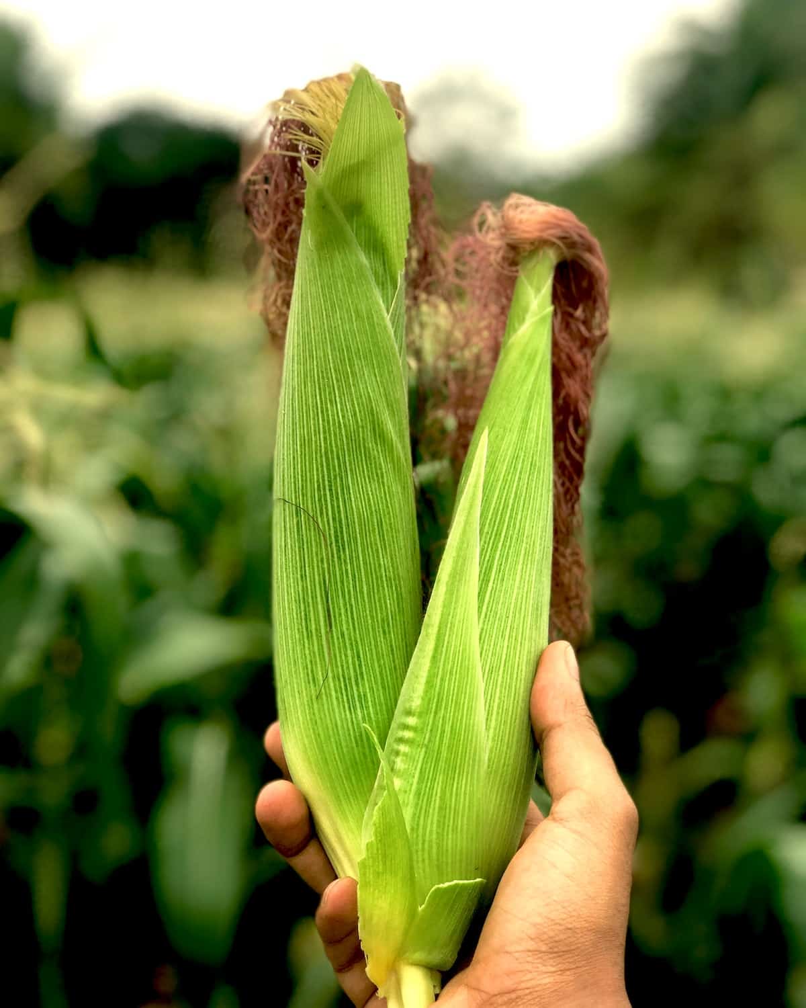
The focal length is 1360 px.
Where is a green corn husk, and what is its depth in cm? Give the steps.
Position in the image: (346, 477)
Edge pixels: (334, 864), (364, 72)
Size in the image = sqrt((364 - 334)**2 + (864 - 72)**2) = 793 px
Actual size ~ 25.0 cm
Distance from the camera = focal length * actual size / size in the image = 1360 * 25.0 / 793 = 42.9 cm
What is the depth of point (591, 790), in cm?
43.9
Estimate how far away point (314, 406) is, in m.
0.429
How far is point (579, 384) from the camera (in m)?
0.487
